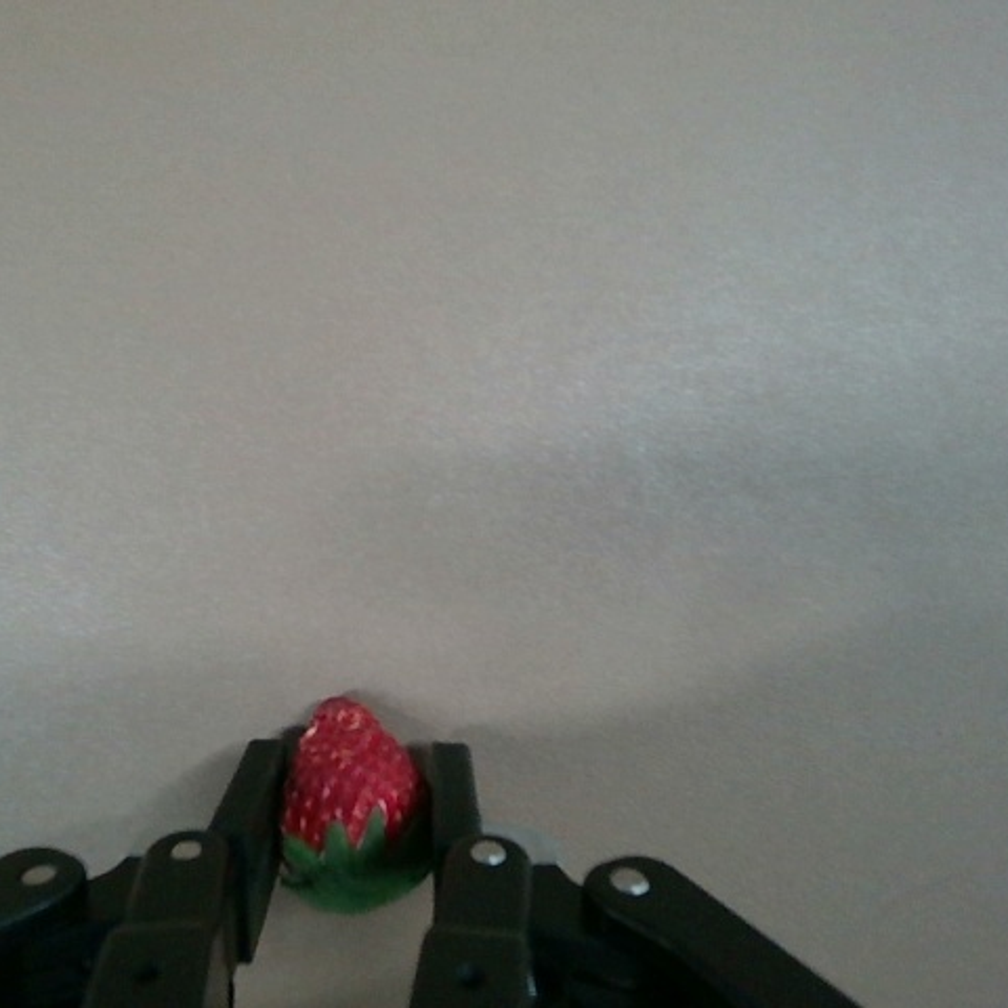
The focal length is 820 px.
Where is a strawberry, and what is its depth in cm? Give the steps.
Location: (355, 796)
Endpoints: (354, 702), (354, 910)
Apparent size = 910 − 702 = 208 px
Real size ≈ 3.6 cm
Depth = focal length × real size / apparent size = 820 × 3.6 / 208 = 14.2 cm
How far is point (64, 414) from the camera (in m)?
0.162
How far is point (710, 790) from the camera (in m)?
0.166
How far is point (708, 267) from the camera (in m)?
0.174
